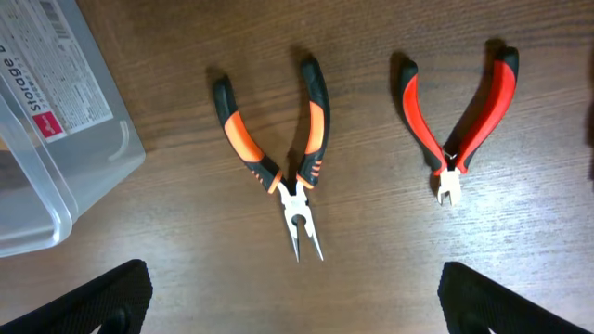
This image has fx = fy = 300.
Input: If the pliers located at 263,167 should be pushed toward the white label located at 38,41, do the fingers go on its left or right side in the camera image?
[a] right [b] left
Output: a
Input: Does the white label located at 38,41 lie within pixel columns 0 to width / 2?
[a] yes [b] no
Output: a
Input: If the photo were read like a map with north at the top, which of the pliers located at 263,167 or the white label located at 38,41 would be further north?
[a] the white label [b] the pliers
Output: a
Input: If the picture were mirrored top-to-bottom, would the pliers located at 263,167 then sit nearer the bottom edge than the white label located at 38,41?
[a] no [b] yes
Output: a
